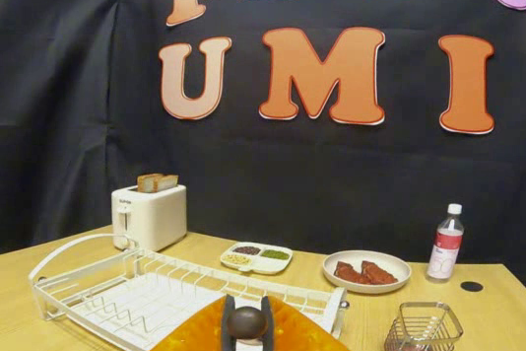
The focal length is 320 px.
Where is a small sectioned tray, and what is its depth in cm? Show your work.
Pixel: (257, 256)
Opposite edges: (220, 255), (290, 261)
Apparent size = √((290 - 220)² + (261 - 255)²) = 70 px
True size ≈ 15.7 cm
Depth = focal length · true size / apparent size = 320 · 15.7 / 70 = 71.8 cm
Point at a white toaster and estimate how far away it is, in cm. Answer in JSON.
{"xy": [148, 217], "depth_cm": 67.2}
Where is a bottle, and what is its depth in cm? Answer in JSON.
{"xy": [444, 244], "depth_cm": 53.3}
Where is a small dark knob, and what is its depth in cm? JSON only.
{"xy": [246, 321], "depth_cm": 11.0}
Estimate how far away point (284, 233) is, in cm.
88.6
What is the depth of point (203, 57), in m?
0.98
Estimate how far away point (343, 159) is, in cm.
80.9
